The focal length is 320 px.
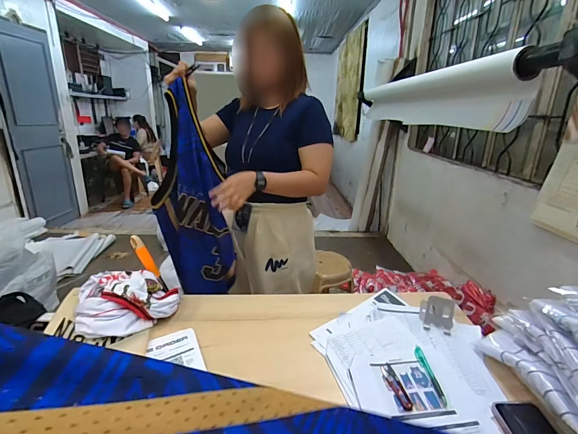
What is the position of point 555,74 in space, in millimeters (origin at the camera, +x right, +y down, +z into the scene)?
(1131, -605, 1363)

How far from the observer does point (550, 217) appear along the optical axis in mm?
1271

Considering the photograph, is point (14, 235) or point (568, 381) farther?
point (14, 235)

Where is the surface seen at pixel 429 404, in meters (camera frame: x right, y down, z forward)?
(0.257, 0.342, 0.587)

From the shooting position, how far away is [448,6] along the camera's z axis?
2289 millimetres

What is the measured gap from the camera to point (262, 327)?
0.76 meters

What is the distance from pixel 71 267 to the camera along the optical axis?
7.589ft

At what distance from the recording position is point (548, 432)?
545mm

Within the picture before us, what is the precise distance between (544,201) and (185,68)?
142.0 cm

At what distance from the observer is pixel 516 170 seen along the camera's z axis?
1.61 metres

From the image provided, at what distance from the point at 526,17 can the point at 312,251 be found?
5.267 ft

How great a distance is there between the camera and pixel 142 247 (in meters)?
0.87

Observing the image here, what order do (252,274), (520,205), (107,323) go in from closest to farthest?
(107,323) → (252,274) → (520,205)

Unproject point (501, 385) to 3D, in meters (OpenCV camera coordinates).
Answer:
(0.415, 0.330, 0.629)

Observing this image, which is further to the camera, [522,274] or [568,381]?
[522,274]

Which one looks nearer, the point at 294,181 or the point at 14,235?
the point at 294,181

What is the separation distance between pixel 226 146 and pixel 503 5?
1.78 meters

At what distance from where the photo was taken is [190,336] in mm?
733

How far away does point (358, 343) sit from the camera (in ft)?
2.35

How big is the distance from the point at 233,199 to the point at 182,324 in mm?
334

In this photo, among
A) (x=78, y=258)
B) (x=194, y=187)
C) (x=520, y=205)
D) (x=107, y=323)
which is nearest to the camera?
(x=107, y=323)

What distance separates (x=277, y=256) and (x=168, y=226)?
343mm

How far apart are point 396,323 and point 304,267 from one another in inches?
15.20
